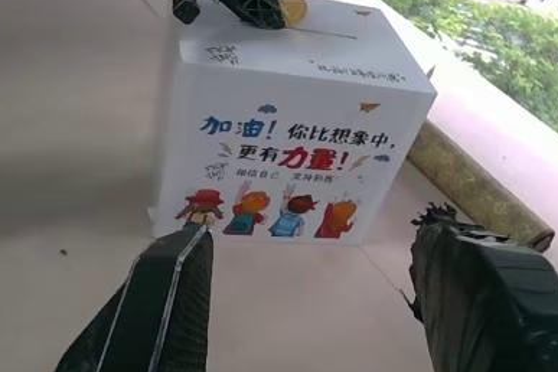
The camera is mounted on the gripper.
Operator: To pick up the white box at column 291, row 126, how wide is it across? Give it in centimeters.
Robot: 17.2
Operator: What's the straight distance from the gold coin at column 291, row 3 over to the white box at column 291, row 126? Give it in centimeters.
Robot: 9.3
